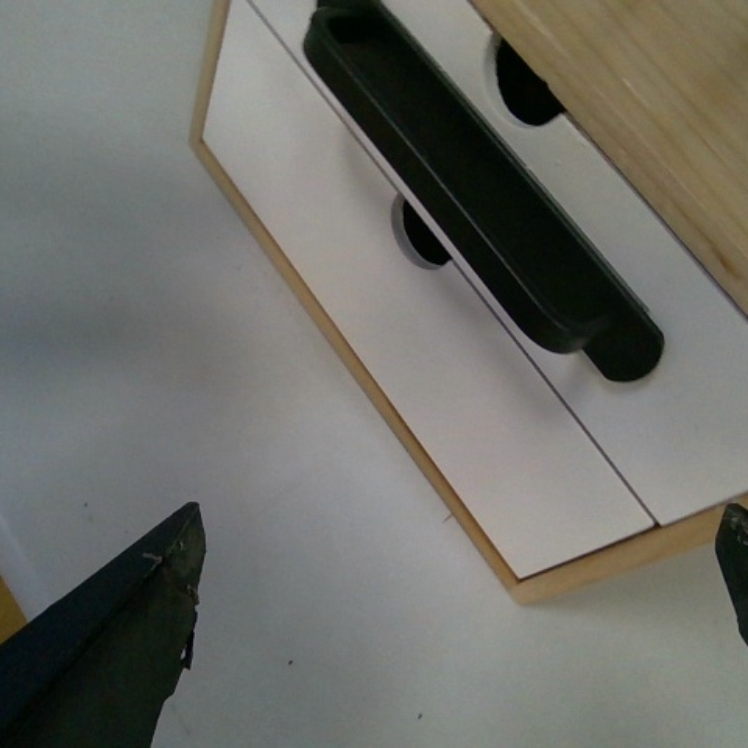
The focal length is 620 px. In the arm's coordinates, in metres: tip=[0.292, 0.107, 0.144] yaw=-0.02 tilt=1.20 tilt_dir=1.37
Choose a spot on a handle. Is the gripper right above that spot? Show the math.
Handle: pixel (519, 242)
Where the gripper would land: (192, 706)
Gap right in the image ≈ 0.052 m
Gap up in the image ≈ 0.125 m
Image right, in the arm's axes = (cos(yaw), sin(yaw)) = (cos(-0.02), sin(-0.02)) = (1.000, -0.020)
Image up, in the arm's axes = (-sin(yaw), cos(yaw)) = (0.020, 1.000)
Move = gap right × image right + gap up × image up = 0.052 × (1.000, -0.020) + 0.125 × (0.020, 1.000) = (0.054, 0.124) m
Goal = tip + move = (0.292, 0.107) + (0.054, 0.124) = (0.346, 0.231) m
Distance to move = √(0.054² + 0.124²) = 0.135 m
Lined up (within 0.02 m)? 0.135 ≥ 0.02, so no
